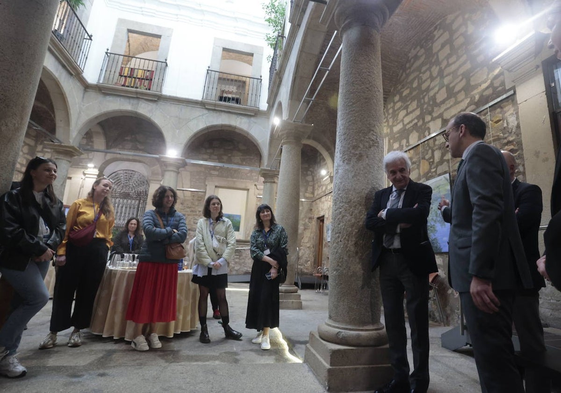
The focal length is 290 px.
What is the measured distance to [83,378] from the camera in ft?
6.41

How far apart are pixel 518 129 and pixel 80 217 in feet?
16.2

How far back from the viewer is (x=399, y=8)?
17.2ft

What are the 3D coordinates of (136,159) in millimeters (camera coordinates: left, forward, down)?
(5631, 11359, -1451)

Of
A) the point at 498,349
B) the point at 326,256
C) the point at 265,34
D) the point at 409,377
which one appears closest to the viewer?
the point at 498,349

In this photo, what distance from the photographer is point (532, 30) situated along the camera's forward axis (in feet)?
10.8

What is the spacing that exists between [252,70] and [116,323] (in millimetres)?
10523

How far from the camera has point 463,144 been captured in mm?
1575

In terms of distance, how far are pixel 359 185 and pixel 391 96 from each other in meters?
5.37

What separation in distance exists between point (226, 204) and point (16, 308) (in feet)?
33.1

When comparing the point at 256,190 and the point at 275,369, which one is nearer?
the point at 275,369

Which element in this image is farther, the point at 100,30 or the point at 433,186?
the point at 100,30

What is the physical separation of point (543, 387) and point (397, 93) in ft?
19.9

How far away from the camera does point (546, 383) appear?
1564mm

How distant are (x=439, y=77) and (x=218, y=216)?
465 cm

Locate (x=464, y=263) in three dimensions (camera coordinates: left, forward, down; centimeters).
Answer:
(-87, 137, 31)

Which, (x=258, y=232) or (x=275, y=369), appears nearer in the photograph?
(x=275, y=369)

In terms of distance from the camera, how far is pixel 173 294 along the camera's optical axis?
9.48ft

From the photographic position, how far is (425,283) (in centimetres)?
183

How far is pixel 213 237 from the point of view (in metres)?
3.17

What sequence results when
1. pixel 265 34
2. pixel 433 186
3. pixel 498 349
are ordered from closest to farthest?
1. pixel 498 349
2. pixel 433 186
3. pixel 265 34

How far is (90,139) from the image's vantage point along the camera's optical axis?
36.6ft

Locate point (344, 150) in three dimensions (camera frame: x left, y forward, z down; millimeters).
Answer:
(-522, 2381, -373)
